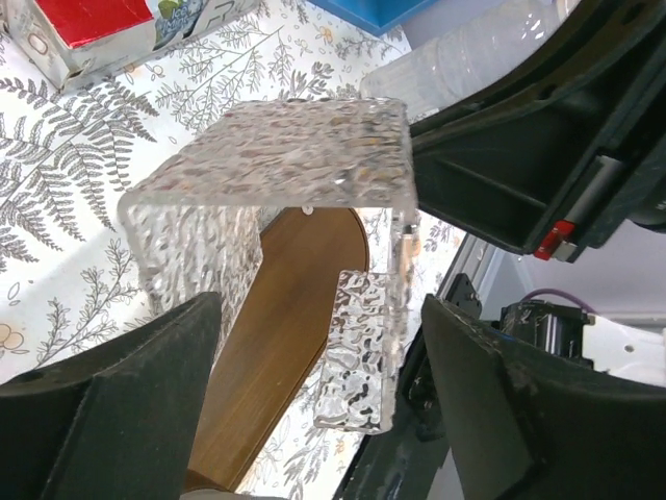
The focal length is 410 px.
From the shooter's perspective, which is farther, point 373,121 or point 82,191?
point 82,191

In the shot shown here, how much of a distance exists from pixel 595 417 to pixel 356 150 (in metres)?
0.100

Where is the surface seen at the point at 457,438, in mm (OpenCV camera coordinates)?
(35, 49, 108)

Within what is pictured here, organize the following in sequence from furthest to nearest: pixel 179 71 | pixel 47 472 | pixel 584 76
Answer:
pixel 179 71
pixel 584 76
pixel 47 472

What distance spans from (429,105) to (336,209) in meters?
0.157

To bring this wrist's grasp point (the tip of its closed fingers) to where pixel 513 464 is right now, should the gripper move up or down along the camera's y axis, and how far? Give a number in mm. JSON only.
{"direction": "down", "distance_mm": 22}

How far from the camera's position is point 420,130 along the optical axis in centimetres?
18.4

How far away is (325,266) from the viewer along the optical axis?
0.331 m

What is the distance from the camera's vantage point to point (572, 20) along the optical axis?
164mm

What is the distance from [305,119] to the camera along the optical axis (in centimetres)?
17.0

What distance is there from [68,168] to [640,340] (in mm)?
470

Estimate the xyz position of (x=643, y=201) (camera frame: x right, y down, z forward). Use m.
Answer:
(0.126, -0.021, 0.160)

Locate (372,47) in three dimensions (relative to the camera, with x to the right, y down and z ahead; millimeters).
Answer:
(53, -234, 460)

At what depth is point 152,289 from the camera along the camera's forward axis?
12.7 cm

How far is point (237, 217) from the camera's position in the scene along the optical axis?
186mm

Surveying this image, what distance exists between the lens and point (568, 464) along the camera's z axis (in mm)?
62

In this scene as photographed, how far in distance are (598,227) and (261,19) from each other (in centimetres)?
31.4

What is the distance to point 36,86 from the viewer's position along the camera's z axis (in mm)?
225

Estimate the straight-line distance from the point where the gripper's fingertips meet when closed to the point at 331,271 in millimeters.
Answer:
186

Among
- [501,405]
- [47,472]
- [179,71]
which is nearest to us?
[47,472]

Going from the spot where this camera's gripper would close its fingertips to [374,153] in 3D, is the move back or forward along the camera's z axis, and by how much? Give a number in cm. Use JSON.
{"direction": "back", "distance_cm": 2.0}

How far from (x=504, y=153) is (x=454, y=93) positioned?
0.250 m

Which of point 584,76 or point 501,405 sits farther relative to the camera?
point 584,76

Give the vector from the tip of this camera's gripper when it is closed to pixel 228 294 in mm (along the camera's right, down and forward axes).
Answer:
(-42, 0, 36)

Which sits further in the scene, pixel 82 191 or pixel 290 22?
pixel 290 22

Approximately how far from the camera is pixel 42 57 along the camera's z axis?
218mm

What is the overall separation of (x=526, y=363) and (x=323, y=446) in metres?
0.298
